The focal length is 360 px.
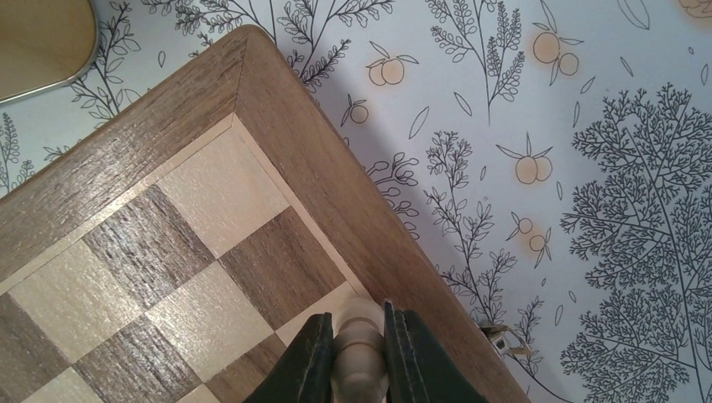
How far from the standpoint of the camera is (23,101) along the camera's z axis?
0.13 metres

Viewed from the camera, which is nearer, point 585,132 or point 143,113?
point 143,113

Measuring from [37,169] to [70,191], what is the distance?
39mm

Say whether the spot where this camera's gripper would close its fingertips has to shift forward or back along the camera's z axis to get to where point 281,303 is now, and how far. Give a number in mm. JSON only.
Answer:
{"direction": "forward", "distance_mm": 23}

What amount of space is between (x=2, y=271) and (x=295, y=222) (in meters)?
0.09

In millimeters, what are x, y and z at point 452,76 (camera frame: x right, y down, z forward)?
(36, -49, 137)

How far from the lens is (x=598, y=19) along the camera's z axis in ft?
0.45

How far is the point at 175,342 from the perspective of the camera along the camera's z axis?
0.12 meters

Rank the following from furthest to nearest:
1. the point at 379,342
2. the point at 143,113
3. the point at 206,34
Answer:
the point at 206,34
the point at 143,113
the point at 379,342

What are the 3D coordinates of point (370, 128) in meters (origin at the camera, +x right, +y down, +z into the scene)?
(0.005, -0.029, 0.138)

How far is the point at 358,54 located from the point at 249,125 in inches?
2.04

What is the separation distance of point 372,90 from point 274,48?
0.135ft

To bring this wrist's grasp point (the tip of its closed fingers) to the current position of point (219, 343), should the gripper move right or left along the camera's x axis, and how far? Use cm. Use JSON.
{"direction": "left", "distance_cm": 4.8}

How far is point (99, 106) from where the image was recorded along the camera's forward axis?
0.13 metres

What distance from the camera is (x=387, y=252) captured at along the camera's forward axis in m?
0.12

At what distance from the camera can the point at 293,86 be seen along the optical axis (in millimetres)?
111

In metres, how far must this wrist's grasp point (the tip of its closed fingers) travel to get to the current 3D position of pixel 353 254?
0.03

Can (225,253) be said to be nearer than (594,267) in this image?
Yes

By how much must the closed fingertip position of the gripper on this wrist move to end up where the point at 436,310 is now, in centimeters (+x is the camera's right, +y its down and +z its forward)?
(2.5, 0.2, 2.6)

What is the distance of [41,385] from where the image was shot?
11.7 cm

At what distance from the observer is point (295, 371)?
0.06 m

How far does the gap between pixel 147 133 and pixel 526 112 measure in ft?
0.44

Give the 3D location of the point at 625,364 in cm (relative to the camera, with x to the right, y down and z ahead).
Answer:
(11.5, 6.9, 15.4)

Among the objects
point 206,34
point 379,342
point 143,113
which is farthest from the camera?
point 206,34

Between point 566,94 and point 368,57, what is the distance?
0.08 m

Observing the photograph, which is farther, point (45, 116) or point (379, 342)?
point (45, 116)

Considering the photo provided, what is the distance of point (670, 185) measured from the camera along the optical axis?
0.15 metres
